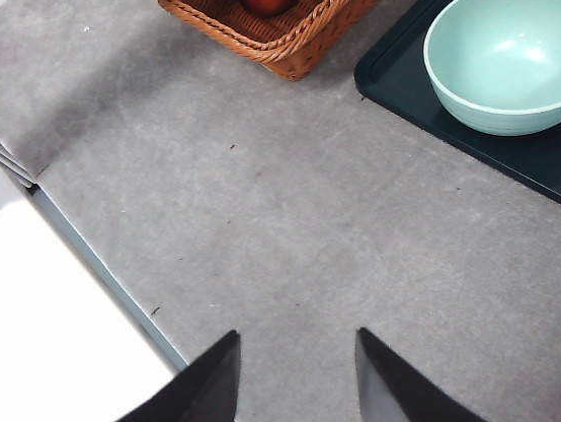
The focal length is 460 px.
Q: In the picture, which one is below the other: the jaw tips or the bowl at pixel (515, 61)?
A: the jaw tips
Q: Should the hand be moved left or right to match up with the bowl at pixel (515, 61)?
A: right
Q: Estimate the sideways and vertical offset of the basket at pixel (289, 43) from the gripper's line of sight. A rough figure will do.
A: left: 0.01 metres, then up: 0.08 metres
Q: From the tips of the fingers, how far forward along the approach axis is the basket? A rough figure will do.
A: 0.28 metres
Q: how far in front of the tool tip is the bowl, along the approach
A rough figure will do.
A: 0.28 metres
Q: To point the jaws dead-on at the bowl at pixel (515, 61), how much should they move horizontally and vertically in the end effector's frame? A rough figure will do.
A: right: 0.17 metres, then up: 0.07 metres
